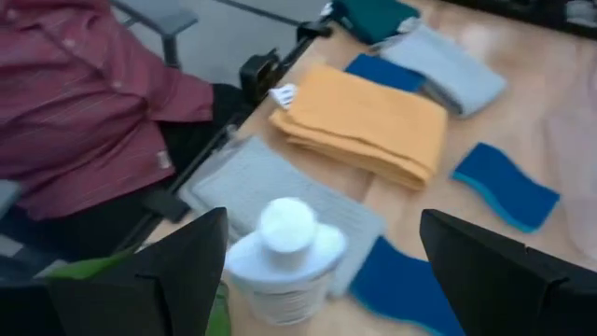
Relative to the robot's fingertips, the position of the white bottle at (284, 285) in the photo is lower.
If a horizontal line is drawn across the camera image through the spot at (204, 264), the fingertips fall above it.
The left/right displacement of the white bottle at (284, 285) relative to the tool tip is 2 centimetres to the left.
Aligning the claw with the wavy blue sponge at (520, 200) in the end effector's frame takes 25 centimetres to the right and 10 centimetres down.
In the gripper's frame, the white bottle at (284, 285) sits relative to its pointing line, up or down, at 8 centimetres down.
